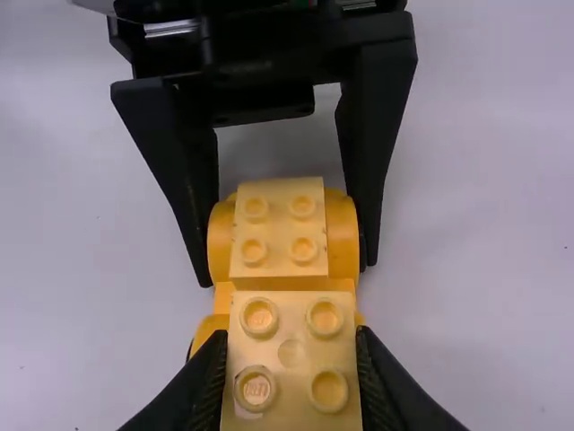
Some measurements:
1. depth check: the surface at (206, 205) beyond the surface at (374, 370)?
yep
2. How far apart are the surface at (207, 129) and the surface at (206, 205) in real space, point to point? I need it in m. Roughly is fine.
about 0.03 m
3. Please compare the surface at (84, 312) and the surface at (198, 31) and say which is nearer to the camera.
the surface at (198, 31)
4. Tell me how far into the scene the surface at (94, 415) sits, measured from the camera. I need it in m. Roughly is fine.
about 0.13 m
